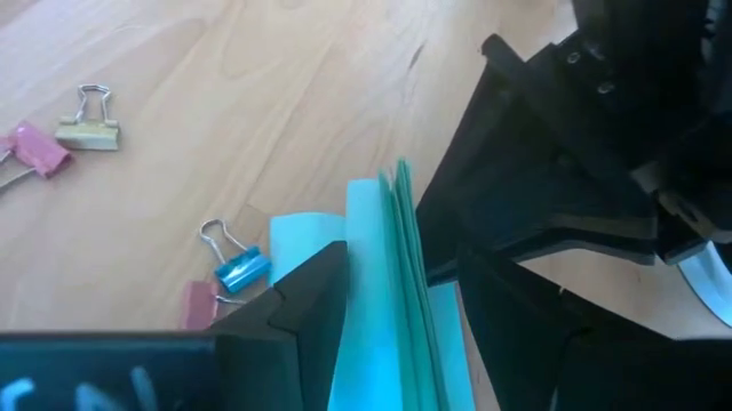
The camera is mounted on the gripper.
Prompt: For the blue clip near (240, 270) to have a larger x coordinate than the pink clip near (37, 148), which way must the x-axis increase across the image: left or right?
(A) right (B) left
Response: (A)

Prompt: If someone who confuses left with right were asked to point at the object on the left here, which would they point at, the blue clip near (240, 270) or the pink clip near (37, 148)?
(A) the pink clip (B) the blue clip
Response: (B)

